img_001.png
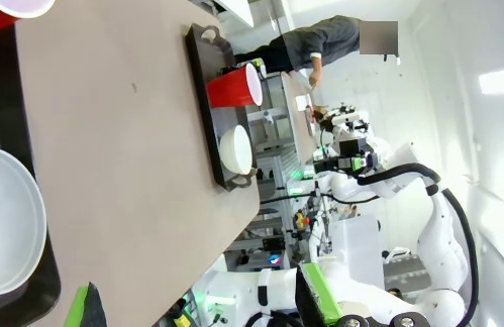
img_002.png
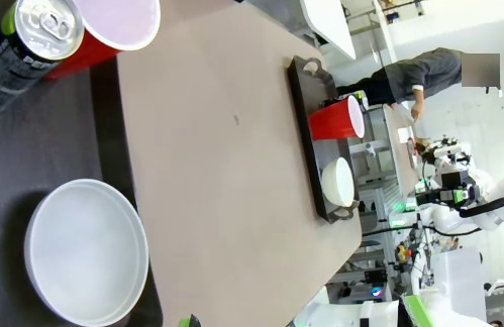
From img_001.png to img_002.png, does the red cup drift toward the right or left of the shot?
right
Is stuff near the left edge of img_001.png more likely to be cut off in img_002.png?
no
